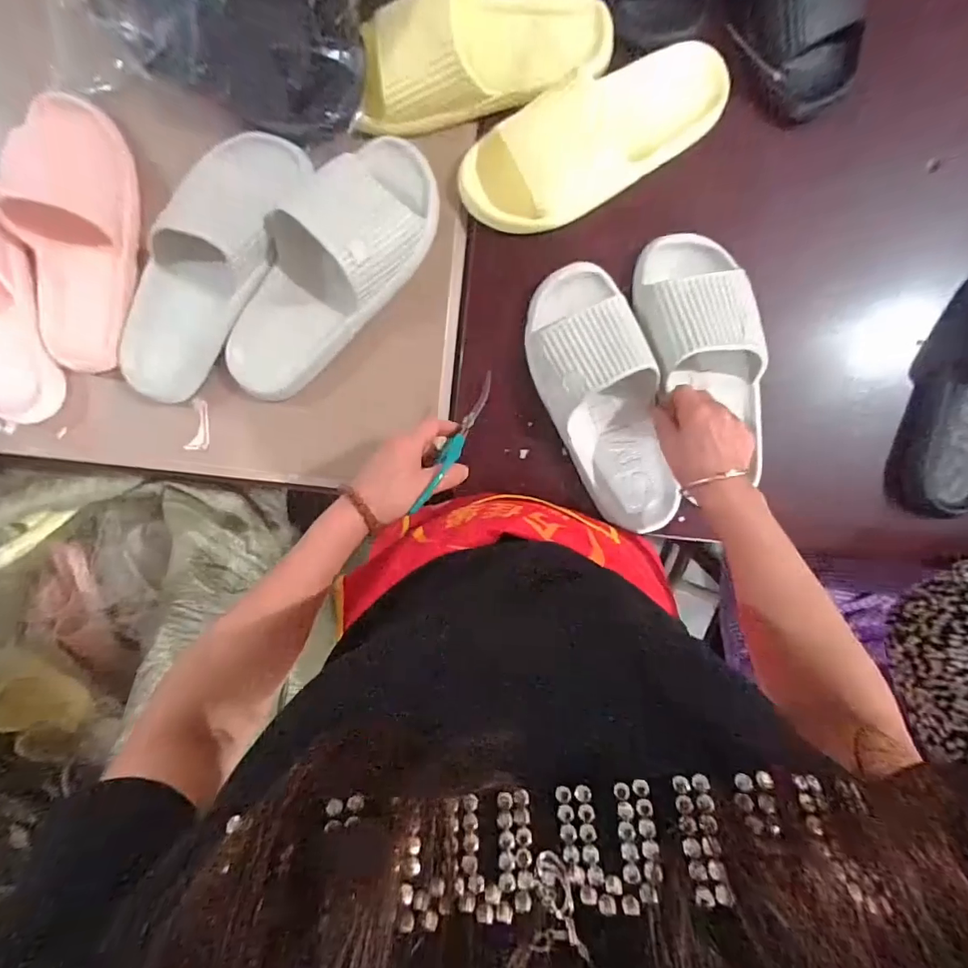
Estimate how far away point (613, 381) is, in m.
0.448
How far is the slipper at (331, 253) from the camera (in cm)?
46.8
